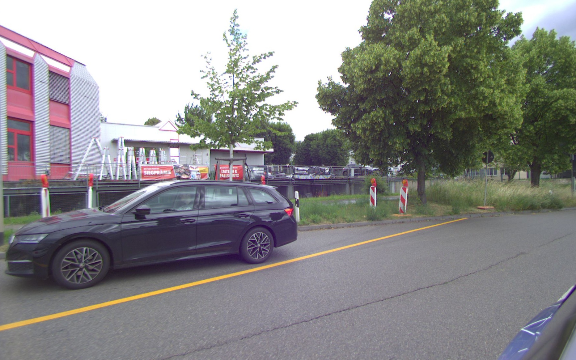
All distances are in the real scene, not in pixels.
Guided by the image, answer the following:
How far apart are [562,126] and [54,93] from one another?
30720mm

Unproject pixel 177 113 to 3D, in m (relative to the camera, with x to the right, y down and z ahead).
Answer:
(-21.66, -12.51, 59.90)

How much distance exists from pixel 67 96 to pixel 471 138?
21.1 meters

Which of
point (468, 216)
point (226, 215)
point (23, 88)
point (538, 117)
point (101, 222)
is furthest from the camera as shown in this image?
point (538, 117)

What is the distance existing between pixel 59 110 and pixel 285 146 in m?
55.6

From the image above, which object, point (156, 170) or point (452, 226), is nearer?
point (452, 226)

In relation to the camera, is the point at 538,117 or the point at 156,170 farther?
the point at 538,117

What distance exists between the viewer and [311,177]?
23975 millimetres

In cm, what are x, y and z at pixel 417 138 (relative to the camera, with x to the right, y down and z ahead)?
(618, -190, 1471)

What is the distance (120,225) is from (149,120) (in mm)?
57501

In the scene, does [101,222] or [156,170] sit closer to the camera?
[101,222]

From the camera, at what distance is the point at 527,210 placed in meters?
16.2

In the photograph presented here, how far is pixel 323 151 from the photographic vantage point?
220 feet

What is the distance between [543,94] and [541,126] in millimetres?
1993

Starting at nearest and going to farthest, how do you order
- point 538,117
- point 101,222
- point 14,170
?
point 101,222
point 14,170
point 538,117

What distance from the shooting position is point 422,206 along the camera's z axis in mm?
12719

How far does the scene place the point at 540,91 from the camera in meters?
20.5

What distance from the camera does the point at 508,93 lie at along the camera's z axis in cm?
1179

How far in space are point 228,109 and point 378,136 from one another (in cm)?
718

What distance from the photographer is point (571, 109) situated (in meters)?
19.1

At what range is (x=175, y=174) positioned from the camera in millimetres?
17766

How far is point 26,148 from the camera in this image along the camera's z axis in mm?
17213

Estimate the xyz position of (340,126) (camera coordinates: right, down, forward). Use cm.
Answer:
(268, -260, 1554)
